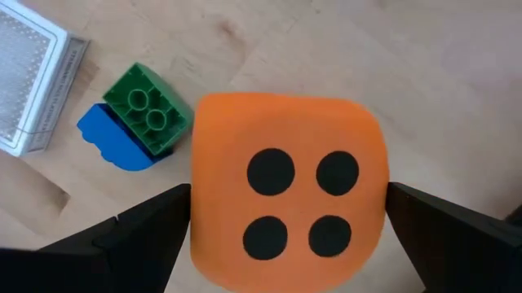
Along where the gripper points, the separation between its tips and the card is 6.8 cm.
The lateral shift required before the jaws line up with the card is 15.4 cm left.
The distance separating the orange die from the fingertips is 2.3 cm.
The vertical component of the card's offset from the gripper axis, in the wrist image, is 3.7 cm up.
